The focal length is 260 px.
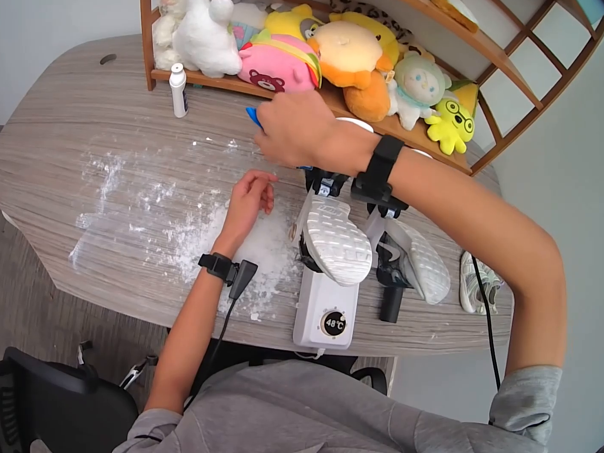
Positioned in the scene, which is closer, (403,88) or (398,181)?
(398,181)

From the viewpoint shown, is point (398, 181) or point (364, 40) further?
point (364, 40)

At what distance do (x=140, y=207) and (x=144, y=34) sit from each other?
1.305ft

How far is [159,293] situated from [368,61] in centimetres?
67.2

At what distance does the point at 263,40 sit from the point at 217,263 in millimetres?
475

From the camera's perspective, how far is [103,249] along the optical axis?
396 mm

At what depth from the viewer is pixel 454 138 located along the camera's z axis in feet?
2.205

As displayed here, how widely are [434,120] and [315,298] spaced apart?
2.098 feet

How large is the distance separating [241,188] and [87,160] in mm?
385

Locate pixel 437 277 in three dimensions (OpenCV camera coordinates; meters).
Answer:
(0.176, 0.064, 0.300)

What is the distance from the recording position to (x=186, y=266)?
443 mm

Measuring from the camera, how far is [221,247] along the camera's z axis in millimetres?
409

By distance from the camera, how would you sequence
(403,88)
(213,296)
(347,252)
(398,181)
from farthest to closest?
(403,88), (213,296), (347,252), (398,181)

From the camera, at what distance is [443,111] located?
66.0 cm

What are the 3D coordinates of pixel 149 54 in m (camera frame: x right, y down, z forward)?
(-0.345, -0.413, 0.442)

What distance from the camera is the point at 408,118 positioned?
66.7 cm

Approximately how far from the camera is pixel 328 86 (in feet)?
2.044

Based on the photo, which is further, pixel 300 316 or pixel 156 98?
pixel 156 98

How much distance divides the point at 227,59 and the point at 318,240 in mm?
447

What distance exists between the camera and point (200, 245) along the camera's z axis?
46.2 centimetres

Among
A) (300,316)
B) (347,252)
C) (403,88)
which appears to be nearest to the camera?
(347,252)

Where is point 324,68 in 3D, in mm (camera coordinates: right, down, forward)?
(61, -357, 516)

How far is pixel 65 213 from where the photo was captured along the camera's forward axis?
0.383 metres
